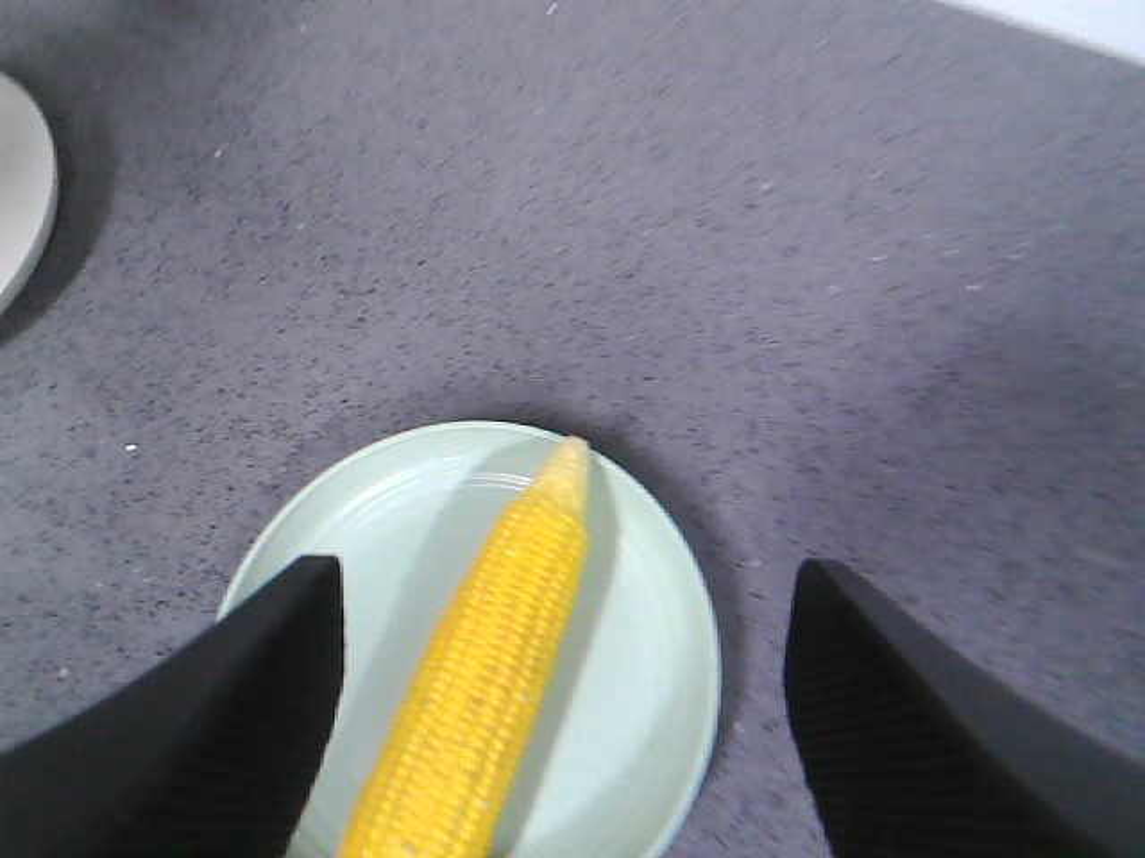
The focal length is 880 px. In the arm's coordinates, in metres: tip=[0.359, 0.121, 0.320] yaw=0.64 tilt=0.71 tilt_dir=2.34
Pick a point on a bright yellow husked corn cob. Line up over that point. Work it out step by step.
Bright yellow husked corn cob: at (435, 794)
Where the gripper would land: (623, 679)
Error right in the picture ≈ -0.061 m
Error up in the picture ≈ -0.039 m
Picture right, in the arm's axes = (cos(yaw), sin(yaw)) = (cos(0.64), sin(0.64)) = (0.802, 0.597)
Picture up, in the arm's axes = (-sin(yaw), cos(yaw)) = (-0.597, 0.802)
Move = error right · picture right + error up · picture up = -0.061 · (0.802, 0.597) + (-0.039) · (-0.597, 0.802) = (-0.026, -0.068) m
Goal = tip + move = (0.359, 0.121) + (-0.026, -0.068) = (0.333, 0.053) m
Distance to move = √((-0.026)² + (-0.068)²) = 0.073 m
Already lined up (within 0.02 m)? 0.073 ≥ 0.02, so no
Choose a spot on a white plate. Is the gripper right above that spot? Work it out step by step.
White plate: at (407, 508)
Where the gripper would land: (623, 679)
Error right in the picture ≈ -0.091 m
Error up in the picture ≈ 0.067 m
Picture right, in the arm's axes = (cos(yaw), sin(yaw)) = (cos(0.64), sin(0.64)) = (0.802, 0.597)
Picture up, in the arm's axes = (-sin(yaw), cos(yaw)) = (-0.597, 0.802)
Move = error right · picture right + error up · picture up = -0.091 · (0.802, 0.597) + 0.067 · (-0.597, 0.802) = (-0.113, -0.001) m
Goal = tip + move = (0.359, 0.121) + (-0.113, -0.001) = (0.246, 0.120) m
Distance to move = √((-0.113)² + (-0.001)²) = 0.113 m
Lined up (within 0.02 m)? 0.113 ≥ 0.02, so no
